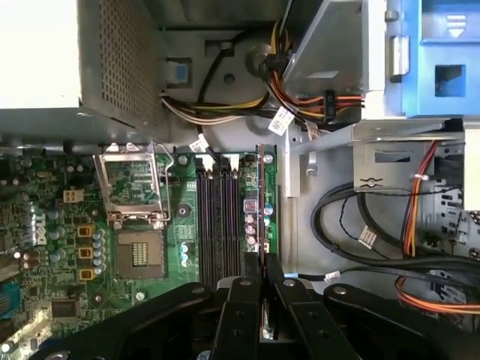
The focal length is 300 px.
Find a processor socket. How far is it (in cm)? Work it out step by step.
Location: (139, 259)
Opposite edges: (115, 255), (163, 255)
Size in the image = 163 - 115 = 48 px
Real size: about 4.1 cm
Distance = focal length * real size / size in the image = 300 * 4.1 / 48 = 25.6 cm
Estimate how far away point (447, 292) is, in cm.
25.9
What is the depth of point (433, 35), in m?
0.10
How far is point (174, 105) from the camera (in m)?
0.24
